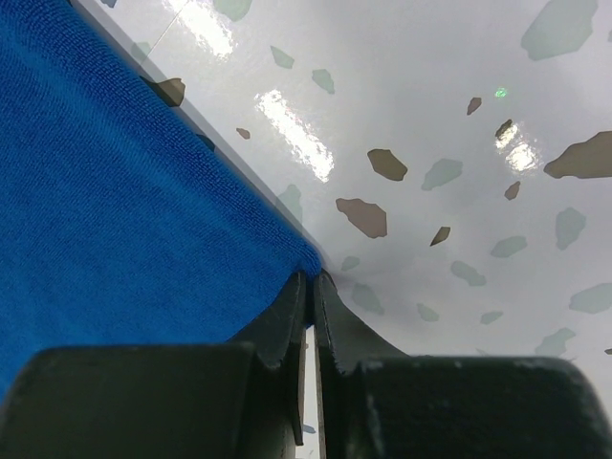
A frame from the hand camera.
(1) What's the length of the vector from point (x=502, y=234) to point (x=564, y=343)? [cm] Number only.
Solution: 5.3
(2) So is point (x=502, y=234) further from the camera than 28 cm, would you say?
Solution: no
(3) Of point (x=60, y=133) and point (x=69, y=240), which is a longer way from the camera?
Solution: point (x=69, y=240)
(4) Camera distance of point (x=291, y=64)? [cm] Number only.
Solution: 11.4
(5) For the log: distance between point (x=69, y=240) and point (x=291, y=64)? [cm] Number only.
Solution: 12.6
